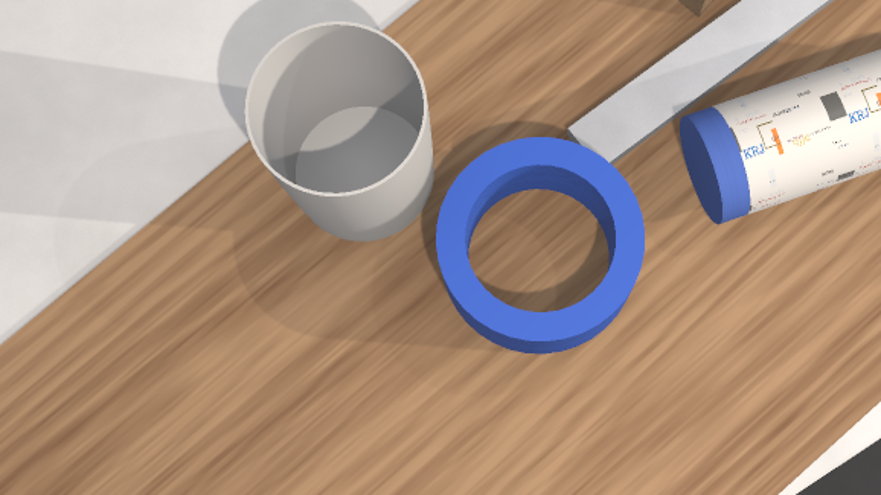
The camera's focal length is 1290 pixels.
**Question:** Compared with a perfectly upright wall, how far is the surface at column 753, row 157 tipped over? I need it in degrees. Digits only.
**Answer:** 73

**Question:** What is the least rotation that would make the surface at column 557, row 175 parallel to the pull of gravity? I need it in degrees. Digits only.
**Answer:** 0

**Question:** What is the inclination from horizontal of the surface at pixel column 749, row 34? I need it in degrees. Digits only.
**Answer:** 0

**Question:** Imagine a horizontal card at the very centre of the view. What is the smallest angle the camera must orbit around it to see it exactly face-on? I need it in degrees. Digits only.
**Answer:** 13

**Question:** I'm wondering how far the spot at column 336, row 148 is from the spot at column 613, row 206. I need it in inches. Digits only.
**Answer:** 6

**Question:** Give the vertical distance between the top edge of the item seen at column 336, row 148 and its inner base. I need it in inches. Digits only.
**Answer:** 4

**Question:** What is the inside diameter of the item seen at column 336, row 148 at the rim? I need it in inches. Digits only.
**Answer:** 3

